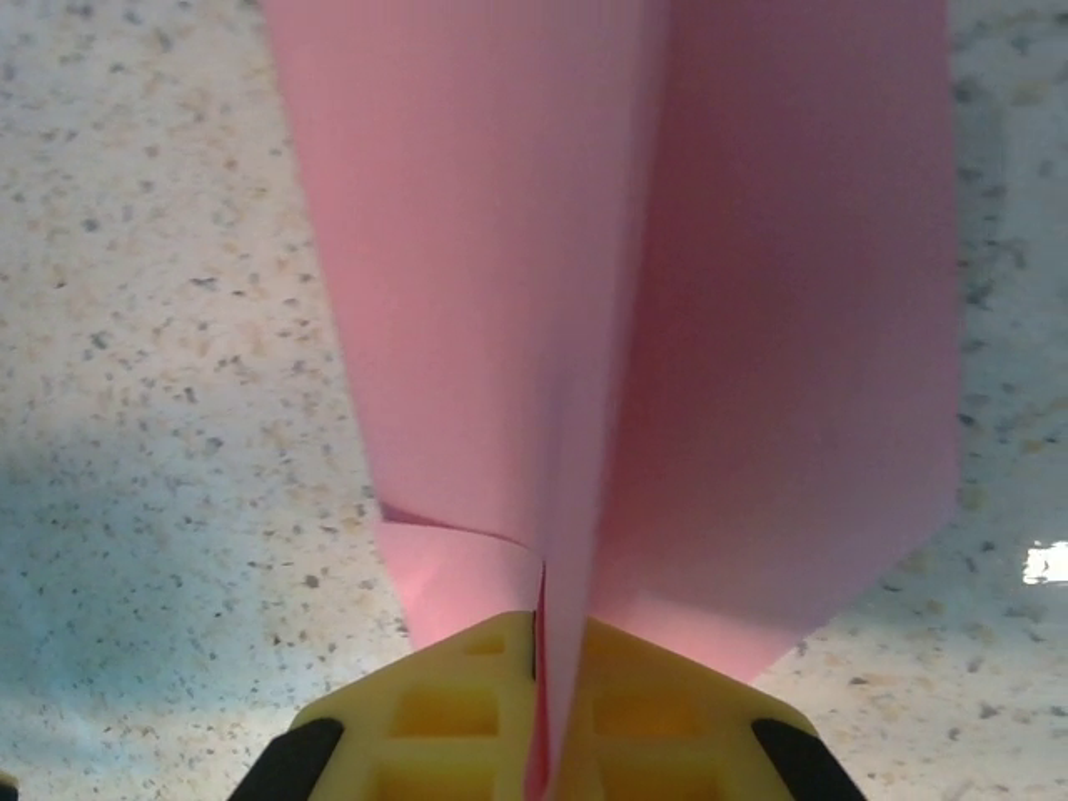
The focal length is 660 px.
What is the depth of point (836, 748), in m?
0.102
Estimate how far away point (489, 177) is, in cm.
9.7
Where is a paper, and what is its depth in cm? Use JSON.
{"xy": [636, 237], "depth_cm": 9.1}
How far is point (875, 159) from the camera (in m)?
0.077
